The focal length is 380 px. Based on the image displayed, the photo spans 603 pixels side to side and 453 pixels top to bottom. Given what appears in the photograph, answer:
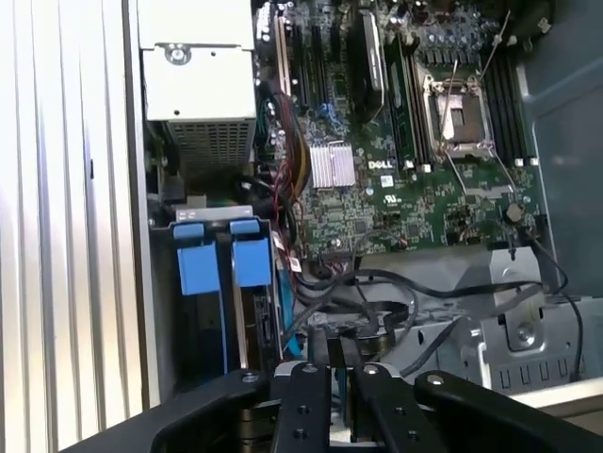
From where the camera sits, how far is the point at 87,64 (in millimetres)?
369

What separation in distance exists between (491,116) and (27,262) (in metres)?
0.499

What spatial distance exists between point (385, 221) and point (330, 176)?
7.4 centimetres

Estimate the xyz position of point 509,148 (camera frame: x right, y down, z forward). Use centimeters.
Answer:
(23.6, -9.4, 41.8)

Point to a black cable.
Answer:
[403,281]

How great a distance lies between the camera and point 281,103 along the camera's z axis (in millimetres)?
303

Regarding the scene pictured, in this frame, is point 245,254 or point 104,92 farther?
point 104,92

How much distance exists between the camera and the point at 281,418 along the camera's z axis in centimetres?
8.2

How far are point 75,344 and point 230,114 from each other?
0.263m

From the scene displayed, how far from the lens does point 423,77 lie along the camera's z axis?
0.412 meters

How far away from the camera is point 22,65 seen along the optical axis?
1.162ft

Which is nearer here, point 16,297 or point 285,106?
point 285,106

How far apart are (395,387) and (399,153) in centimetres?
32.8

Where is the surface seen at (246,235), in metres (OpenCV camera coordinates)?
(-0.032, 0.002, 0.222)

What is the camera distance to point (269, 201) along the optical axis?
0.983ft

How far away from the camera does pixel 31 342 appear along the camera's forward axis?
0.327 meters

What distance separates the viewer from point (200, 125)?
8.81 inches

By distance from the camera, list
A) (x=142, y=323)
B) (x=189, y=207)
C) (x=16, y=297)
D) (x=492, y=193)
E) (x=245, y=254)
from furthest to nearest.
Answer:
1. (x=492, y=193)
2. (x=16, y=297)
3. (x=189, y=207)
4. (x=245, y=254)
5. (x=142, y=323)
